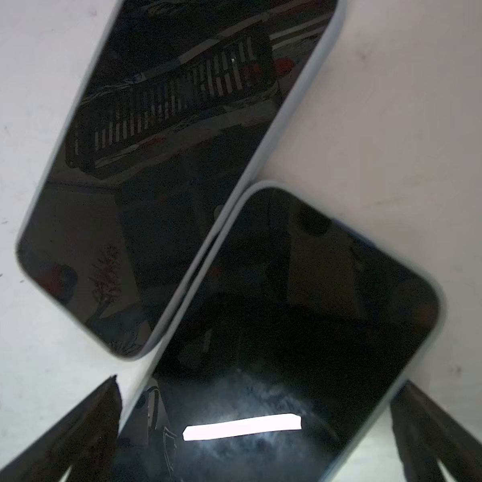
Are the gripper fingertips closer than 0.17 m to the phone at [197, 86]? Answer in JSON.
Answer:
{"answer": true}
